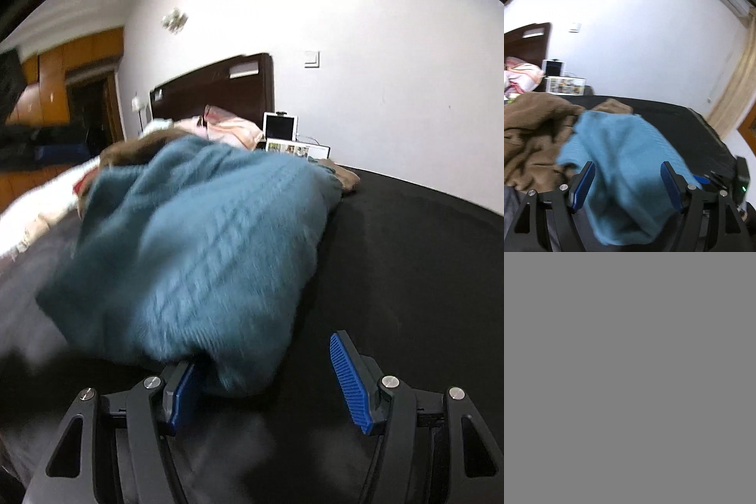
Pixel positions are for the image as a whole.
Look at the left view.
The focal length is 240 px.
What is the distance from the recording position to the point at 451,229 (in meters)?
0.276

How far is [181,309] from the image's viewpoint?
112mm

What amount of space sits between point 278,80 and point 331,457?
1429mm

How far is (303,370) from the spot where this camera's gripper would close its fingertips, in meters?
0.051

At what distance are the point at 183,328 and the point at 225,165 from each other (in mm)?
195

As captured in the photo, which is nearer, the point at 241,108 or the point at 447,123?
the point at 447,123

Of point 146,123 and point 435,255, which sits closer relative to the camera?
point 435,255

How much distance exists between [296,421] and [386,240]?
0.767ft

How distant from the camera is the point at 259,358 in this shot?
113mm

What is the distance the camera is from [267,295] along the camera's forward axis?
0.127m

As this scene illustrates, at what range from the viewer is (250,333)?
111 mm

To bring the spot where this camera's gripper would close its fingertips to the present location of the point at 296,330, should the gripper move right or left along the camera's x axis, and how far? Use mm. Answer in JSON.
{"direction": "right", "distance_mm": 22}

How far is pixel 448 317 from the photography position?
0.537 ft

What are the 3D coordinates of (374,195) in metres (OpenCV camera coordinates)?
(0.206, -0.100, 0.365)

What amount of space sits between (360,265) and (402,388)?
0.607 ft

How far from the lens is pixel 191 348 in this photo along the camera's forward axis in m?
0.098

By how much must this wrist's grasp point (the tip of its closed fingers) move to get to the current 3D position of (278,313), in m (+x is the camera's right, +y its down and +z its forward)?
(0.003, -0.013, 0.004)

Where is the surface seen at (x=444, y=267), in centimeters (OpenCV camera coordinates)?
(22.6, 1.4, 21.4)

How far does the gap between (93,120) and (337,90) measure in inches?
163.06

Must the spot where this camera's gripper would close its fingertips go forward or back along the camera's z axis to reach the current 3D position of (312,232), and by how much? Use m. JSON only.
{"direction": "forward", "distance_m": 0.062}

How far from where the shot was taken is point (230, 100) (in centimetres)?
131.2

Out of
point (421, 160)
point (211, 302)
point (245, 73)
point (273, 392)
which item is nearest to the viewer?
point (211, 302)

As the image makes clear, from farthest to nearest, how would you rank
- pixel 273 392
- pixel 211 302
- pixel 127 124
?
pixel 127 124, pixel 273 392, pixel 211 302

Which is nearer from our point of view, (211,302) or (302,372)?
(211,302)

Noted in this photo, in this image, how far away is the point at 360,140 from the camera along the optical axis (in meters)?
0.922

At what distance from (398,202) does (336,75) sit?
885 millimetres

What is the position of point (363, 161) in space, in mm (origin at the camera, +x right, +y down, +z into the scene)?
(498, -428, 958)
